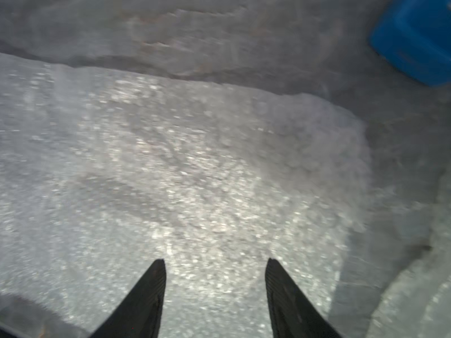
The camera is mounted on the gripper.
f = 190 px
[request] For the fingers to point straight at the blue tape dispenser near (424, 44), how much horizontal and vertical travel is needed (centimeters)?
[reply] About 10.7 cm right and 9.6 cm up.
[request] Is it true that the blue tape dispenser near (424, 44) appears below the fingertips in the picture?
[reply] No.
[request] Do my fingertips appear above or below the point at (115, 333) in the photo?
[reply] In the photo, the fingertips are above the point at (115, 333).
